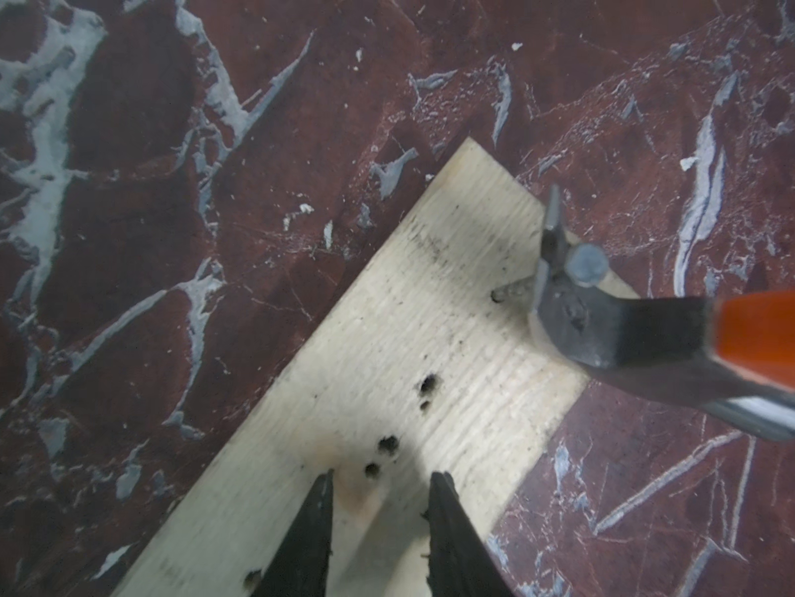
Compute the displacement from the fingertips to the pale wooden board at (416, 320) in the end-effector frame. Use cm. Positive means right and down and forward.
+1.1, -3.4, +2.9

